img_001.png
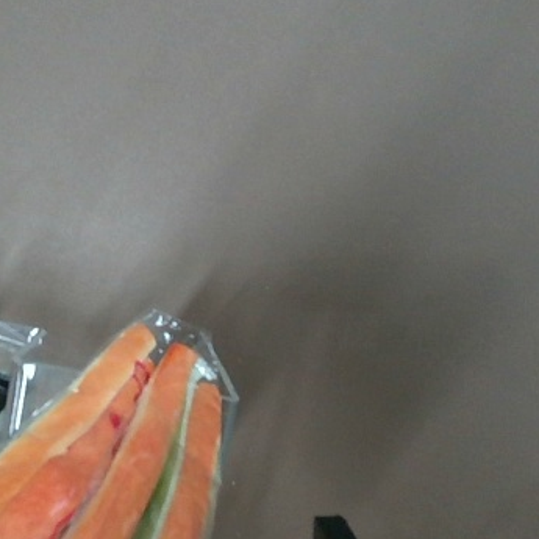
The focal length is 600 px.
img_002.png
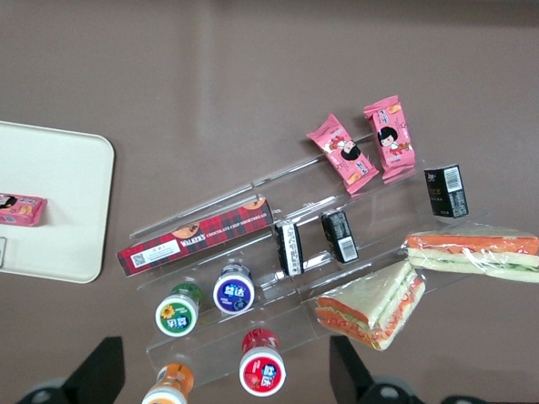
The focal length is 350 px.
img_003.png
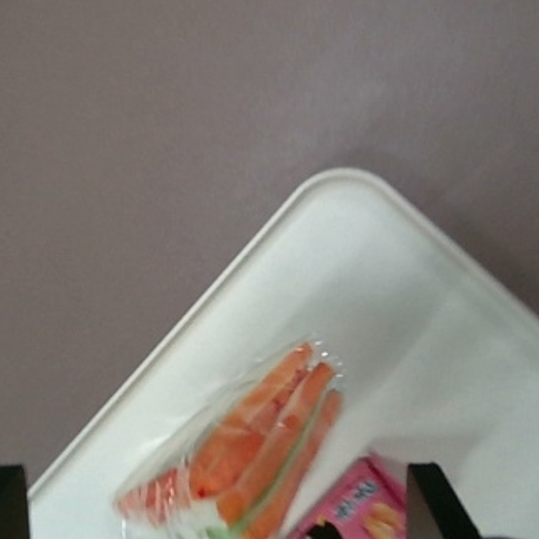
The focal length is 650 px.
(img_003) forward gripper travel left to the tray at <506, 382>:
0.183 m.
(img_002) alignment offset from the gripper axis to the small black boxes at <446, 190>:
0.281 m to the right / 0.050 m up.
